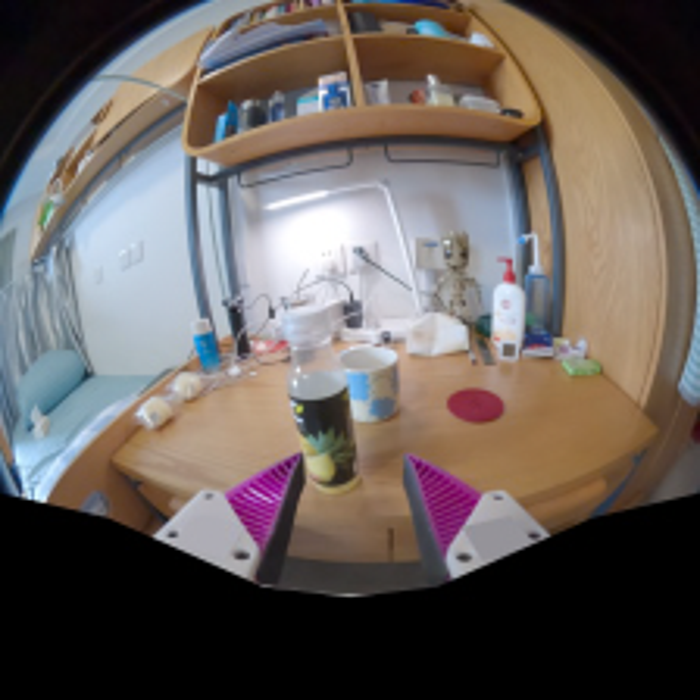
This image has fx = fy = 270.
Can you see whether the dark can at (x=323, y=426) or the wooden table at (x=189, y=454) is farther from the camera?
=> the wooden table
Estimate the true distance between the wooden table at (x=189, y=454) and the dark can at (x=323, y=426).
=> about 0.243 m
Say how much deeper point (x=182, y=301) sits than point (x=201, y=423).
=> about 0.471 m
In terms of distance to the camera, which is greater: the pale blue-grey cup at (x=373, y=382) or the red cap at (x=507, y=276)?
=> the red cap
